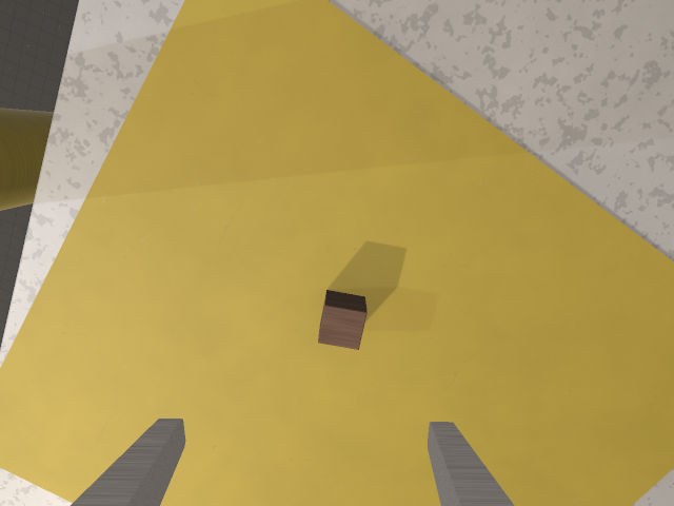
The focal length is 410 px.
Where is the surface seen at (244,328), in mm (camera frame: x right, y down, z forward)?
(-65, 53, 290)

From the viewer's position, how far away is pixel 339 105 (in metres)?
0.25

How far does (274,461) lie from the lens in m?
0.32

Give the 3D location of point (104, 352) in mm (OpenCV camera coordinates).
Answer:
(-167, 72, 297)

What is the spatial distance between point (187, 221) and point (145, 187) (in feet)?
0.11

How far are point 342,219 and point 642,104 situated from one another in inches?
7.62

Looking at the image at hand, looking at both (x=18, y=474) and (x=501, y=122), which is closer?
(x=501, y=122)

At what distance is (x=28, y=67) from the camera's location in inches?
35.19

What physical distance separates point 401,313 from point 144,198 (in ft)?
0.61

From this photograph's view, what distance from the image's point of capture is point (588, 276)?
27.7 centimetres

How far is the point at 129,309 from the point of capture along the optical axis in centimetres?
28.7

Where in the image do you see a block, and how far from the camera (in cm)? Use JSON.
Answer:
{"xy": [342, 319], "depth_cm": 25.8}

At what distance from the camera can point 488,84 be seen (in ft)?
0.81

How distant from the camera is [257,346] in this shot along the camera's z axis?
0.29 m

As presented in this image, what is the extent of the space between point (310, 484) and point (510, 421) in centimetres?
16.3

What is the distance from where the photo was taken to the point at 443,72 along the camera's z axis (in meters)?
0.24

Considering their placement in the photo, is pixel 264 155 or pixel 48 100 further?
pixel 48 100

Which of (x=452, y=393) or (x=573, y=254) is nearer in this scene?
(x=573, y=254)
